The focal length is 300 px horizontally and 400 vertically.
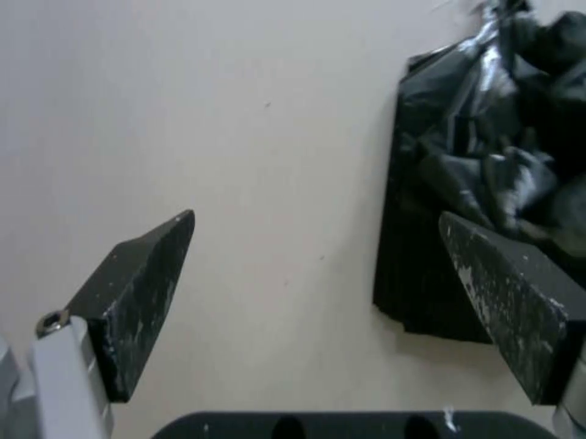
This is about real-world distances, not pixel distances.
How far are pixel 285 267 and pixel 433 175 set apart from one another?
26.6 cm

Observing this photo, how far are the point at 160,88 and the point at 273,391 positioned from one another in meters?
0.463

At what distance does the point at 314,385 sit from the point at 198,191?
343 mm

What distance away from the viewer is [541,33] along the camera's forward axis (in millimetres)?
396

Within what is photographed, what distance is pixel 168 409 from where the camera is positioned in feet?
1.915

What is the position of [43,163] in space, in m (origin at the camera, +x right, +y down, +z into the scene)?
(-0.463, -0.080, 0.546)

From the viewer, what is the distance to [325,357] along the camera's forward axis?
0.546 meters

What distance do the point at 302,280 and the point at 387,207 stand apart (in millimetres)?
176

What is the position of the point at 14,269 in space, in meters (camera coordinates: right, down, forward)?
(-0.540, 0.070, 0.572)

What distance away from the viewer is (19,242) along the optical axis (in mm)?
566

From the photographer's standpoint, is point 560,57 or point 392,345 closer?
point 560,57

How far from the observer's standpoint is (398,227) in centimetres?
46.8

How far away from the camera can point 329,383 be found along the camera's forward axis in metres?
0.551

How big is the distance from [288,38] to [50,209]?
1.644ft

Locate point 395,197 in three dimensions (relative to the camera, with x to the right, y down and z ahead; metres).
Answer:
(0.162, -0.028, 0.463)

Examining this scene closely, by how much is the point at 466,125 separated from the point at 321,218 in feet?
0.796

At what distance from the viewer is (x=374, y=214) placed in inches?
20.20

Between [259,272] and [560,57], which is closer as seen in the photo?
[560,57]

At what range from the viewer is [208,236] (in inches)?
21.24

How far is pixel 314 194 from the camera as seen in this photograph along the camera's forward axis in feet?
1.698

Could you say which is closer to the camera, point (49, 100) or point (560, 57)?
point (560, 57)
